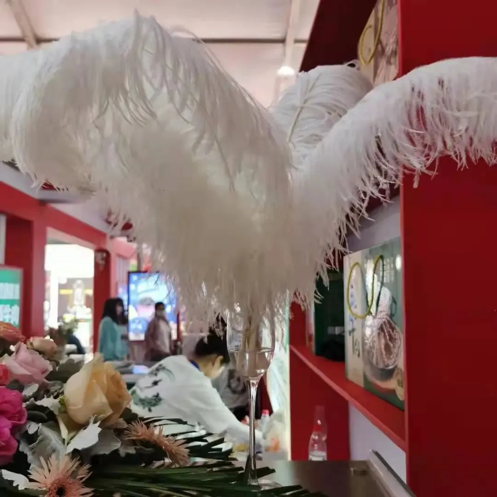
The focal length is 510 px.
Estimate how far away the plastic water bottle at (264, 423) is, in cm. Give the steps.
Edge pixels: (268, 410), (261, 432)
Actual size ≈ 10.0 cm
Apparent size = sqrt((268 - 261)^2 + (432 - 410)^2) = 23 px
Distance from the camera = focal length * actual size / apparent size = 510 * 10.0 / 23 = 221.7 cm
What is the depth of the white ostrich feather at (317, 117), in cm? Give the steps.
Edge pixels: (370, 82), (293, 164)
Actual size ≈ 17.0 cm
Apparent size = sqrt((370 - 293)^2 + (164 - 82)^2) = 112 px
Distance from the camera = focal length * actual size / apparent size = 510 * 17.0 / 112 = 77.4 cm
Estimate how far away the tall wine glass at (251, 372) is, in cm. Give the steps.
Edge pixels: (257, 325), (246, 482)
Actual size ≈ 21.3 cm
Apparent size = sqrt((257 - 246)^2 + (482 - 325)^2) = 157 px
Distance from the camera = focal length * actual size / apparent size = 510 * 21.3 / 157 = 69.2 cm
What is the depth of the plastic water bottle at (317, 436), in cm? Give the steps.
Edge pixels: (317, 405), (317, 460)
Actual size ≈ 17.1 cm
Apparent size = 460 - 405 = 55 px
Distance from the camera = focal length * actual size / apparent size = 510 * 17.1 / 55 = 158.6 cm
